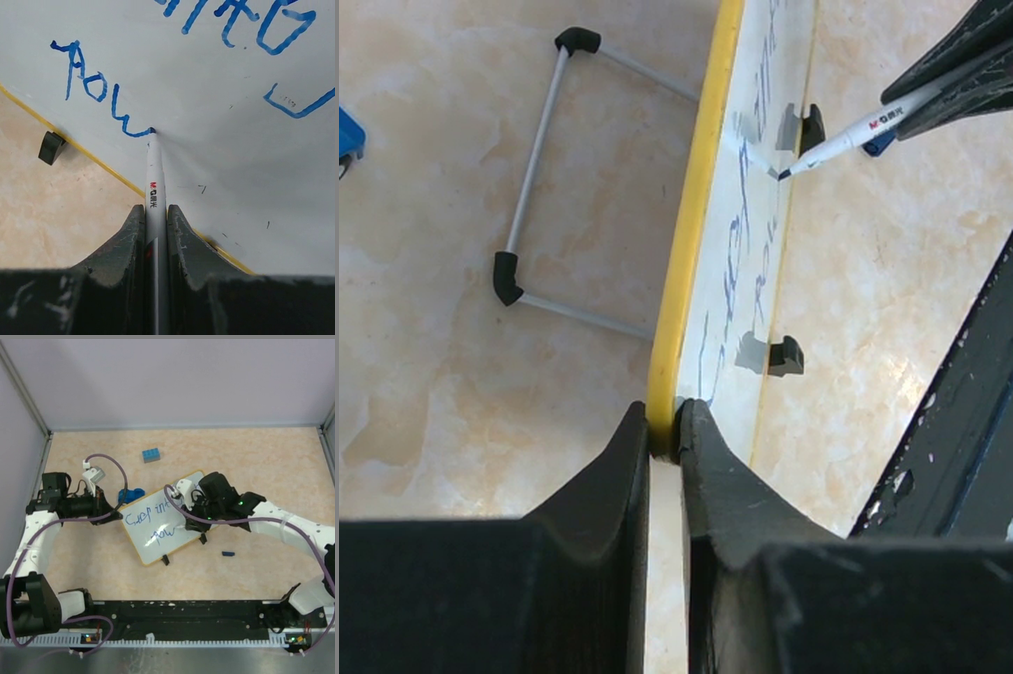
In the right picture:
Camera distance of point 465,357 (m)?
It's about 0.280 m away.

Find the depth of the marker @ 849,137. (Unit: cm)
I'd say 27.0 cm.

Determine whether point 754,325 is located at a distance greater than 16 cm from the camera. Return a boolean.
True

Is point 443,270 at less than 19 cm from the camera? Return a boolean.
False

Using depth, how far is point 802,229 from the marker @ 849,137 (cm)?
My estimate is 12.7 cm.

